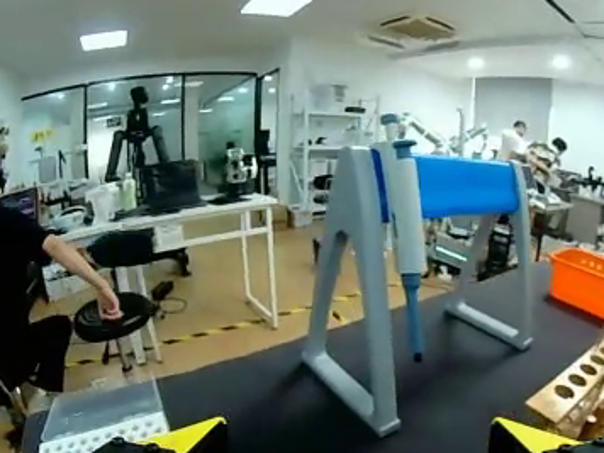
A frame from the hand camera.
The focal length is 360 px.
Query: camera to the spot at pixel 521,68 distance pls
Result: 438.0cm
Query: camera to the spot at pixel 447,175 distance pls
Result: 36.9cm
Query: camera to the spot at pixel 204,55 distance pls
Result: 526.4cm
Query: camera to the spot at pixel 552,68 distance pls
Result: 388.8cm
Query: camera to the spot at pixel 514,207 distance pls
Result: 43.5cm
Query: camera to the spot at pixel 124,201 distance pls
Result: 163.5cm
